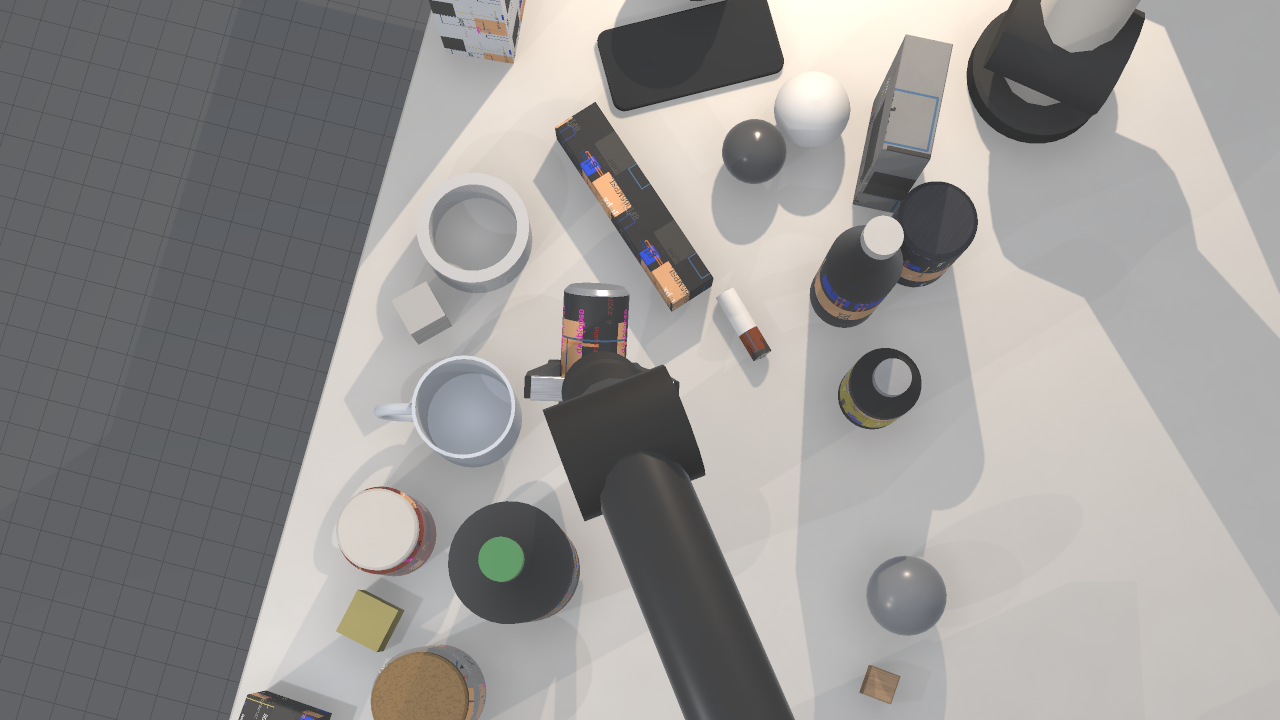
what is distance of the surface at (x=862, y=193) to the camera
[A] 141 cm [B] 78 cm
[A] 141 cm
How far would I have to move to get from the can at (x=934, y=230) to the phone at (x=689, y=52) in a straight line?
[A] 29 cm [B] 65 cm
[A] 29 cm
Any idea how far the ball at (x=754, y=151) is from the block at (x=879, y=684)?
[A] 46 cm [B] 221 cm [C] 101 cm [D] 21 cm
[A] 46 cm
